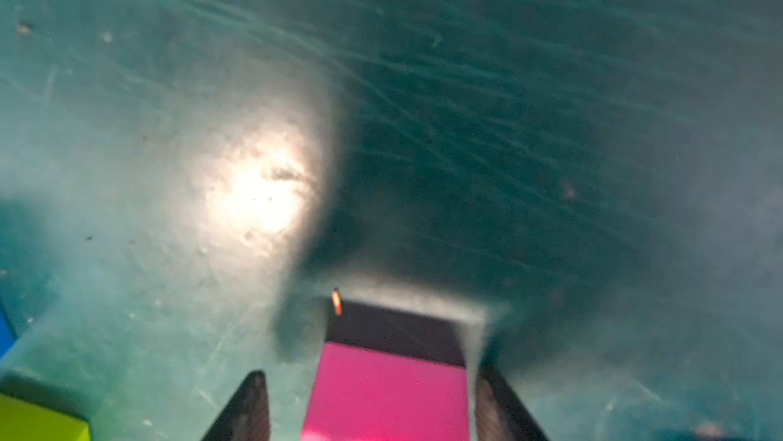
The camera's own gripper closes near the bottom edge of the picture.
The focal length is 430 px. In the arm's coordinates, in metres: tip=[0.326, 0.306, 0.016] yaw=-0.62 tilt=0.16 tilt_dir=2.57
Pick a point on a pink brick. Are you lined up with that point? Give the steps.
Pink brick: pixel (384, 415)
Spot straight below the gripper: (382, 420)
Offset right in the image ~ 0.002 m
Offset up in the image ~ 0.013 m
Image right, in the arm's axes = (cos(yaw), sin(yaw)) = (cos(-0.62), sin(-0.62)) = (0.814, -0.581)
Image up, in the arm's axes = (-sin(yaw), cos(yaw)) = (0.581, 0.814)
Move = offset right * image right + offset up * image up = 0.002 * (0.814, -0.581) + 0.013 * (0.581, 0.814) = (0.009, 0.009) m
New position = tip + move = (0.326, 0.306) + (0.009, 0.009) = (0.335, 0.315) m
Distance to move = sqrt(0.009**2 + 0.009**2) = 0.013 m
Lined up (within 0.02 m)? 0.013 < 0.02, so yes
